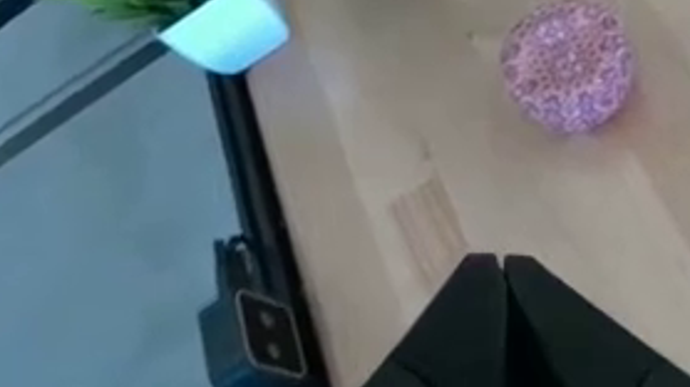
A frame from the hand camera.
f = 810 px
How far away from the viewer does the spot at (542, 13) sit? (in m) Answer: approx. 0.390 meters
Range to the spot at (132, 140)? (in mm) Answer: approx. 1953 millimeters
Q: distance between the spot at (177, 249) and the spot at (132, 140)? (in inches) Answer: approx. 13.9 inches
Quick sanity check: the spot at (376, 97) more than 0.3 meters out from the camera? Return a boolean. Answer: true
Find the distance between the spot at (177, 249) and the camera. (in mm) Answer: approx. 1741 millimeters
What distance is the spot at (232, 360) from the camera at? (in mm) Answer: approx. 386 millimeters
